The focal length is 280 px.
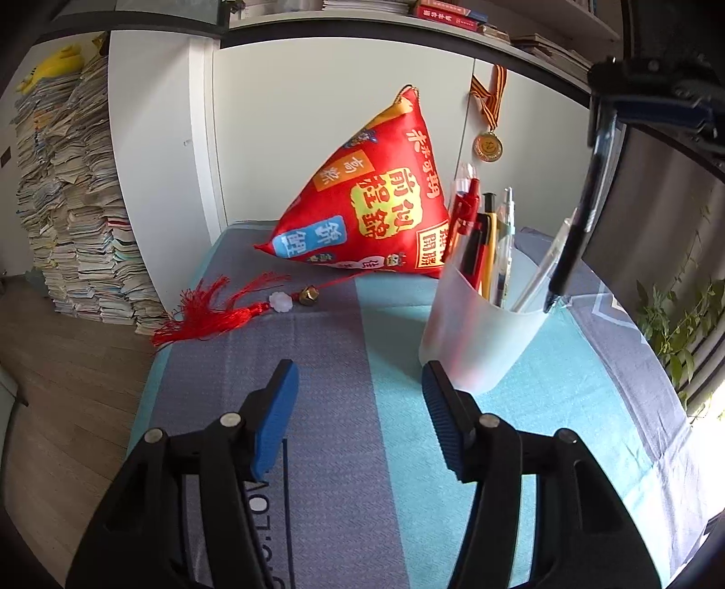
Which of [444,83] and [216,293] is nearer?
[216,293]

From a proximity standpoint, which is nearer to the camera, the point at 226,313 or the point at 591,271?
the point at 226,313

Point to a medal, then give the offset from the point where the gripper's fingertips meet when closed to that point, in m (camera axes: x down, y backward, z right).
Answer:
(488, 146), offset (-0.351, -0.355, 0.264)

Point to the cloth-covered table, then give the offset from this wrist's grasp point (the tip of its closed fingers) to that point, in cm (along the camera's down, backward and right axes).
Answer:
[326,362], offset (1.5, -7.4, -2.8)

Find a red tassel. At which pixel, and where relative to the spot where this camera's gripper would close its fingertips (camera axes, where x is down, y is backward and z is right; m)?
(226,319), offset (-0.015, -0.085, -0.117)

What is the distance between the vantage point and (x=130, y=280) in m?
0.67

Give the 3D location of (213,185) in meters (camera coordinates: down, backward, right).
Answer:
(-0.244, -0.513, -0.331)

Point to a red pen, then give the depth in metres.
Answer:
(466,212), 0.131 metres

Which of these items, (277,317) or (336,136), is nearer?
(277,317)

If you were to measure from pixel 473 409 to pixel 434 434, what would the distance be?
101 millimetres

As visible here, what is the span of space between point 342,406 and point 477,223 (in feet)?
0.47

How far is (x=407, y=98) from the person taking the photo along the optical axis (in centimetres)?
22.3

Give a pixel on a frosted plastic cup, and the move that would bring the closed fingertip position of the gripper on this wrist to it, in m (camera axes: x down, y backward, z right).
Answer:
(480, 335), offset (-0.013, -0.012, 0.064)

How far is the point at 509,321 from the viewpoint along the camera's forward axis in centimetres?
12.9

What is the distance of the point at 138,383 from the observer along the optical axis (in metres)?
0.66

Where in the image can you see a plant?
[665, 329]

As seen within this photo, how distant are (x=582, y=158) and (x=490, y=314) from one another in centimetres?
73.5

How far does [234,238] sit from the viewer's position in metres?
0.33

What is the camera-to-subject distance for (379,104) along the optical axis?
441 millimetres

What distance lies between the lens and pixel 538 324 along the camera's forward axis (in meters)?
0.13

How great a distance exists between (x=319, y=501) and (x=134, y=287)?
0.93 meters

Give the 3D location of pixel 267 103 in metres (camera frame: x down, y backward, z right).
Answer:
(-0.370, -0.419, -0.187)

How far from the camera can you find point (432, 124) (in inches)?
18.53
